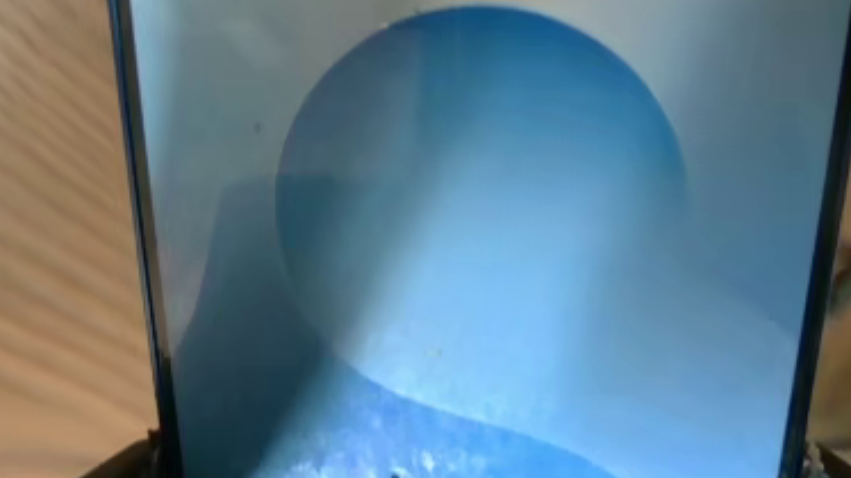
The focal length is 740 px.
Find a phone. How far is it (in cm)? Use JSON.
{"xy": [494, 23], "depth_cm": 7.1}
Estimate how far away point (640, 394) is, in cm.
8.4
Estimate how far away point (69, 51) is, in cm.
10.7
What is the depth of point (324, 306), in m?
0.082
